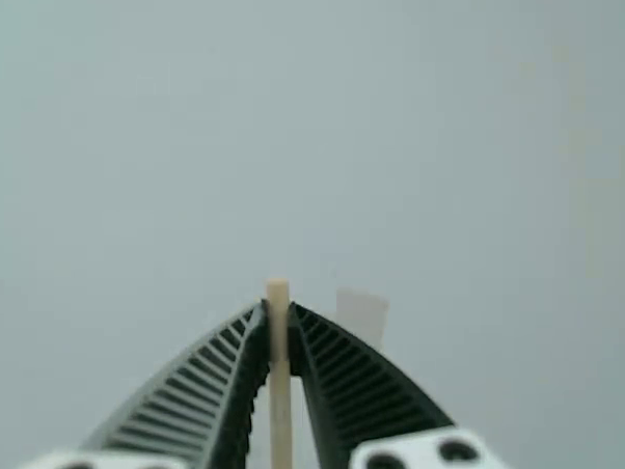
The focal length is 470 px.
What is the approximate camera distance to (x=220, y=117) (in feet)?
1.483

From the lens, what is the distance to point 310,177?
1.542 feet

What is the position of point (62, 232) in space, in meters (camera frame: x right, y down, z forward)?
(-0.216, -0.001, 0.409)

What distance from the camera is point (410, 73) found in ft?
1.653

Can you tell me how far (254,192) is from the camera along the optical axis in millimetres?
456

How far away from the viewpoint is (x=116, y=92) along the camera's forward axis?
43.0 cm

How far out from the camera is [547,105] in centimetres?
53.5

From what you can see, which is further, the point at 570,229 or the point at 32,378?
the point at 570,229

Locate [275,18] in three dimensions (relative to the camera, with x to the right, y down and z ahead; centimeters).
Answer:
(-3.7, -21.8, 47.3)

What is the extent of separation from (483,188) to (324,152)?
183mm

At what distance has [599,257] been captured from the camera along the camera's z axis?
53.5cm

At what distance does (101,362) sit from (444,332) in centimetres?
32.9

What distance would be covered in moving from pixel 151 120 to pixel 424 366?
35.9cm

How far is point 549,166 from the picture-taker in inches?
20.94

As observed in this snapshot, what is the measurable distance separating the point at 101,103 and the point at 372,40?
27.7cm

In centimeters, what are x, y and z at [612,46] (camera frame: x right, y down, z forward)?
(34.5, -21.7, 53.5)

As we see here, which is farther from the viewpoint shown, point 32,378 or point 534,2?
point 534,2

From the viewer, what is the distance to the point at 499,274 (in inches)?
19.97

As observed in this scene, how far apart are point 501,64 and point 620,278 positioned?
0.281 meters

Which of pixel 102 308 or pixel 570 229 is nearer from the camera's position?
pixel 102 308

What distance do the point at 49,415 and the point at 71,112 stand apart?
0.260 metres
